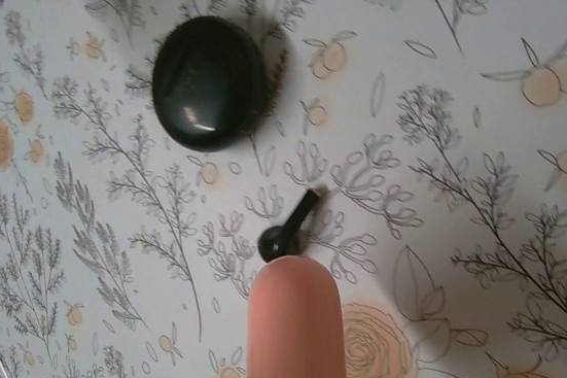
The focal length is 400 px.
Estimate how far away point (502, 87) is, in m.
0.117
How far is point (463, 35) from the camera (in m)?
0.120
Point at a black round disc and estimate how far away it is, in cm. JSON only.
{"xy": [210, 88], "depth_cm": 14.4}
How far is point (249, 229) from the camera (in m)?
0.168
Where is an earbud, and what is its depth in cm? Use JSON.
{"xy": [279, 241], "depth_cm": 14.8}
